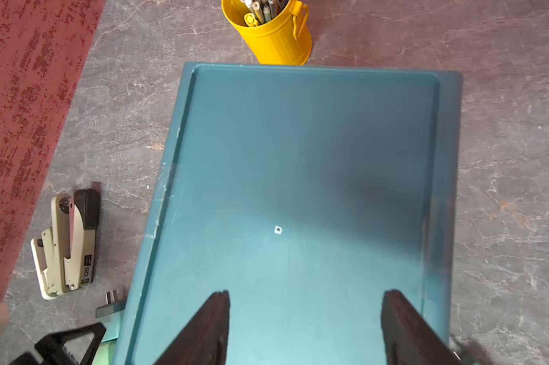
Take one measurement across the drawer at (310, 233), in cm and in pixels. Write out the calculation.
True size: about 18.3 cm
Edges: (146, 226), (454, 240)
Apparent size = sqrt((454 - 146)^2 + (240 - 226)^2) = 308 px
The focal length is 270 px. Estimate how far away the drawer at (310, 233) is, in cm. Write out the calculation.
Distance = focal length * true size / apparent size = 270 * 18.3 / 308 = 16.0 cm
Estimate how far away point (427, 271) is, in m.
0.135
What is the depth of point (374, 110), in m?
0.159
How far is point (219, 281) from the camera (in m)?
0.162
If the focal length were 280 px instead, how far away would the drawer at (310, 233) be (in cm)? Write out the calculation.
Distance = focal length * true size / apparent size = 280 * 18.3 / 308 = 16.6 cm
